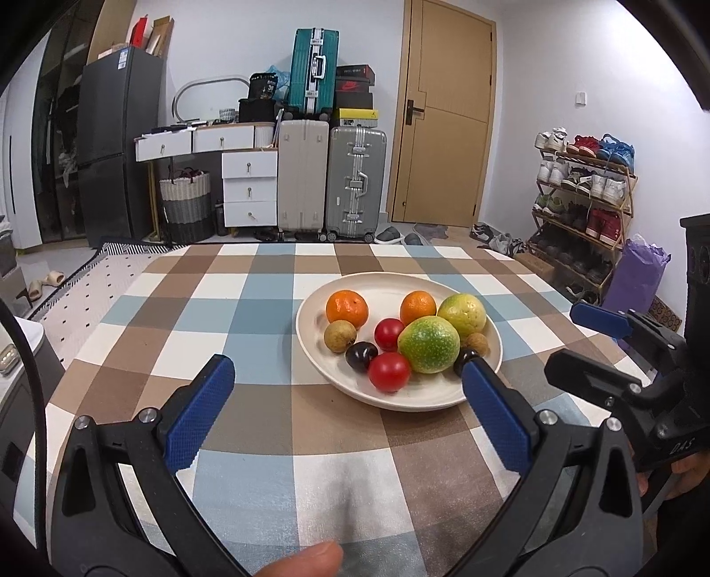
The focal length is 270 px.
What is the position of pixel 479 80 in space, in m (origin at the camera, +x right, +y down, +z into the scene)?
(1.329, -2.006, 1.978)

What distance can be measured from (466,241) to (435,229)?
34.9 cm

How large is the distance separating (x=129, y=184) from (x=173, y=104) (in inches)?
31.31

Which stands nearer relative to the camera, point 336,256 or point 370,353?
point 370,353

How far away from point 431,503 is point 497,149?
3.081m

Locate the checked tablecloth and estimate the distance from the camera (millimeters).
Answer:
[249,310], 343 millimeters

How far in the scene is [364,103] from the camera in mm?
1723

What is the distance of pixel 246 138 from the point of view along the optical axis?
1.570 m

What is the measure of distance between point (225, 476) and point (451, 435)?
0.620 ft

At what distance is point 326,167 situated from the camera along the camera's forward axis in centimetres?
169.8

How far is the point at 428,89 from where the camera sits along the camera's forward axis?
2.010 m

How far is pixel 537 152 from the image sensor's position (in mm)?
1772

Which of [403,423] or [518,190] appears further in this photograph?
[518,190]

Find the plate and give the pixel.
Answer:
[490, 362]

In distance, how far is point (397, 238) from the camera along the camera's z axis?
6.579 ft

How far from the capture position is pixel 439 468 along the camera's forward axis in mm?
170

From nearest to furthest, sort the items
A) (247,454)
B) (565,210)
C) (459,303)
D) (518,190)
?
1. (247,454)
2. (459,303)
3. (565,210)
4. (518,190)

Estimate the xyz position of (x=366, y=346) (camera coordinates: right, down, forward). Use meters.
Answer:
(0.019, 0.065, 0.259)

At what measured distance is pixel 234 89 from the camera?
1.670 m
